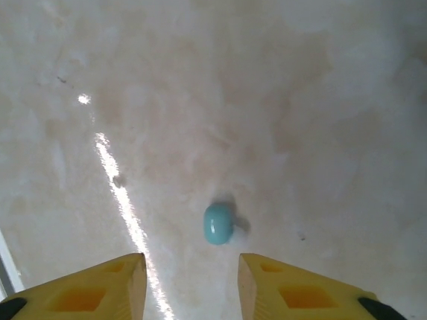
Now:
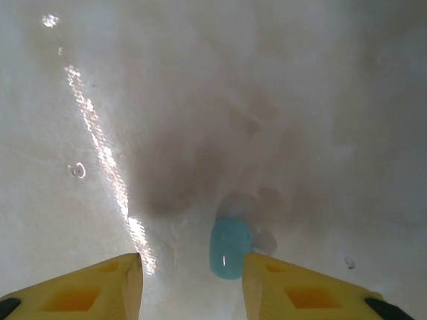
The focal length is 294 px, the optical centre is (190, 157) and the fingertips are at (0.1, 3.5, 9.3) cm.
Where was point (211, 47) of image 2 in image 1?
[198, 102]
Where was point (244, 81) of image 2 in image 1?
[218, 120]
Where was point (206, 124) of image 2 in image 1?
[198, 146]
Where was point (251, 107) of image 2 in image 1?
[224, 134]
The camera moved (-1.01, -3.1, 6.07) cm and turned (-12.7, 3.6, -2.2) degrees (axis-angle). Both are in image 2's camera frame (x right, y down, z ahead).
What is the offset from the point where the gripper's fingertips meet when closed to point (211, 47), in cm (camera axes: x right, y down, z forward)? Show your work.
Same point in image 1: (198, 102)
Lens distortion: small
Corrected for the turn = (198, 102) rotated by (12.7, -3.6, 2.2) degrees = (183, 30)
Shift in x = 183 - 211 = -28 px
Pixels from centre = 183 - 190 = -7 px
Depth = (focal length * move right - pixels from centre * move ahead) / shift = (294 * (-1.01) - (-7) * 6.07) / (-28) = (-296.94 - (-42.49)) / (-28) = -254.45 / (-28) = 9.1 cm
Right of the camera = (x - centre x) * depth / focal length = (211 - 190) * 9.1 / 294 = 0.7 cm
Down from the camera = (y - centre y) * depth / focal length = (47 - 157) * 9.1 / 294 = -3.4 cm
From the fingertips = (right, down, depth) - fingertips = (0.7, -3.4, 9.1) - (0.1, 3.5, 9.3) = (0.6, -6.9, -0.2) cm
Between the fingers? no
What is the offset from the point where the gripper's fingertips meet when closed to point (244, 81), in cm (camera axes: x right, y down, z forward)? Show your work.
Same point in image 1: (218, 120)
Lens distortion: small
Corrected for the turn = (218, 120) rotated by (12.7, -3.6, 2.2) degrees = (203, 52)
Shift in x = 203 - 244 = -41 px
Pixels from centre = 203 - 190 = 13 px
Depth = (focal length * move right - pixels from centre * move ahead) / shift = (294 * (-1.01) - 13 * 6.07) / (-41) = (-296.94 - 78.91) / (-41) = -375.85 / (-41) = 9.2 cm
Right of the camera = (x - centre x) * depth / focal length = (244 - 190) * 9.2 / 294 = 1.7 cm
Down from the camera = (y - centre y) * depth / focal length = (81 - 157) * 9.2 / 294 = -2.4 cm
From the fingertips = (right, down, depth) - fingertips = (1.7, -2.4, 9.2) - (0.1, 3.5, 9.3) = (1.6, -5.9, -0.1) cm
Between the fingers? no
